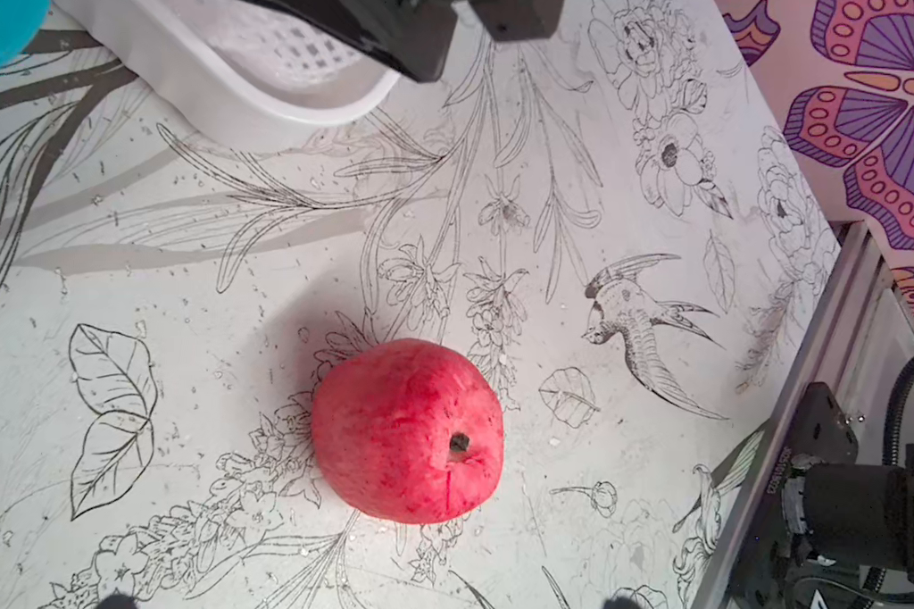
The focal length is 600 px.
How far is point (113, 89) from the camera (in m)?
0.25
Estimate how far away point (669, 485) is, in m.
0.38
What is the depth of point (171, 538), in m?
0.23
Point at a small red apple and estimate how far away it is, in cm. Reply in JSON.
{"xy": [405, 407], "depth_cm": 21.8}
